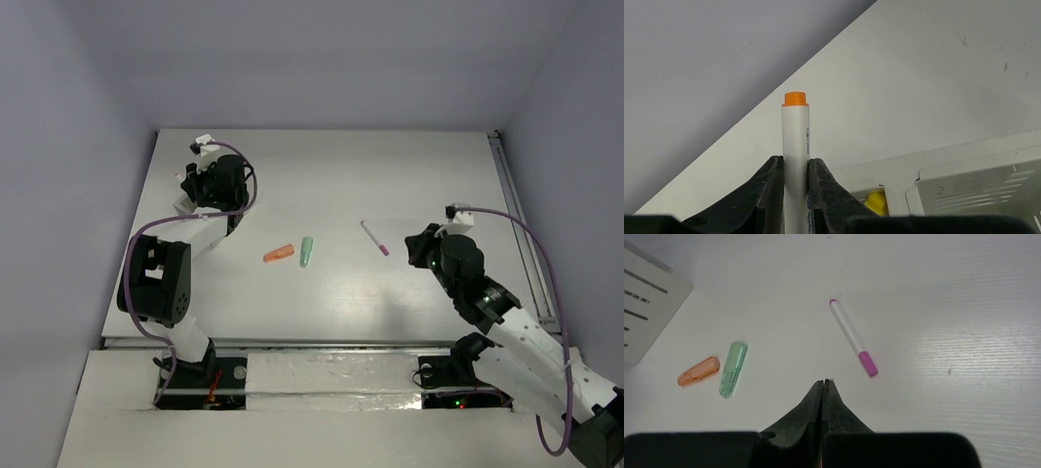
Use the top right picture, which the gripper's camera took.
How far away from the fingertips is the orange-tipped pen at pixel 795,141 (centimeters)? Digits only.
1.5
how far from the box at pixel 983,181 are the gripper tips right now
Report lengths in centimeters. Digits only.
10.3
